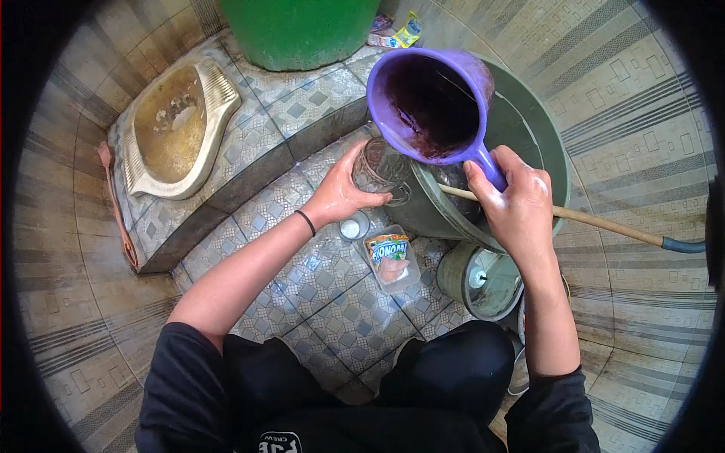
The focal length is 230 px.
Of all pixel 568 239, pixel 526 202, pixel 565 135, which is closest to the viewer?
pixel 526 202

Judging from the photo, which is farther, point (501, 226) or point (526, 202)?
point (501, 226)

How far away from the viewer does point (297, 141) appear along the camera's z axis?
525mm

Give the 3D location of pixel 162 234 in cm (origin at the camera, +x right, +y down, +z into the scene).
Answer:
(-52.7, 0.2, 41.7)

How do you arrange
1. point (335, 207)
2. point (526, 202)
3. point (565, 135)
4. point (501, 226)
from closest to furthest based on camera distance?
point (526, 202) < point (501, 226) < point (335, 207) < point (565, 135)

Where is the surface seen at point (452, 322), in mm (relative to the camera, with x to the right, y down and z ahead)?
(284, 302, 714)

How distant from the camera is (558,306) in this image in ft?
0.61

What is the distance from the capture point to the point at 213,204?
0.49 meters

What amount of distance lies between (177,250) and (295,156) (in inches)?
17.86

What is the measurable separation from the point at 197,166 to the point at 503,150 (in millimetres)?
566

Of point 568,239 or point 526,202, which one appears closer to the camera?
point 526,202

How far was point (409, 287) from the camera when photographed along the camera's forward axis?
2.264 feet

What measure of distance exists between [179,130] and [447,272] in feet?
3.08

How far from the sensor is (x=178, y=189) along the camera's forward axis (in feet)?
1.29

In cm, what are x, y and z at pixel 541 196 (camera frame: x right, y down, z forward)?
(15.8, -3.4, 16.8)

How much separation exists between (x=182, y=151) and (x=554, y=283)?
32.96 inches

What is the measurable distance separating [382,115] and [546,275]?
0.27 m

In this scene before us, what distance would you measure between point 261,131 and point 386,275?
507 mm

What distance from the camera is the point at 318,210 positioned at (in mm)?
315

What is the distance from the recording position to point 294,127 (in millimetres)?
488

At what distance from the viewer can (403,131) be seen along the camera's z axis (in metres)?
0.28

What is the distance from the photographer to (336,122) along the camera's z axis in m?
0.57
